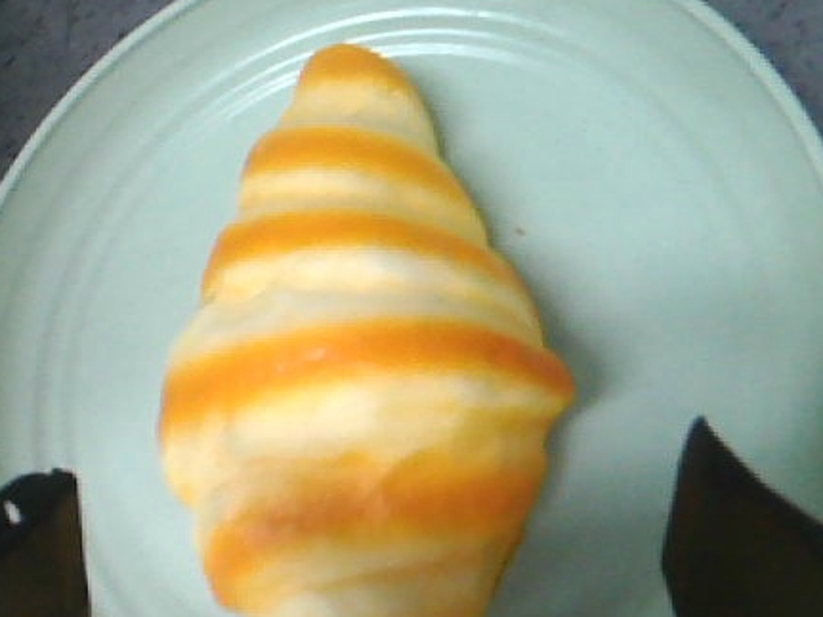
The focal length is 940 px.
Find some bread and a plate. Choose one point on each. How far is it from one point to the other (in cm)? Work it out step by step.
Bread: at (367, 390), depth: about 16.2 cm
Plate: at (648, 170), depth: about 20.8 cm
Difference in the image plane: about 7.6 cm
Depth difference = 20.8 - 16.2 = 4.6 cm
Distance = sqrt(difference in the image plane^2 + depth difference^2) = sqrt(7.6^2 + 4.6^2) = 8.9 cm
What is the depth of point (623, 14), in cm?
20.8
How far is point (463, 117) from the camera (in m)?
0.229
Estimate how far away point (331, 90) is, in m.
0.216
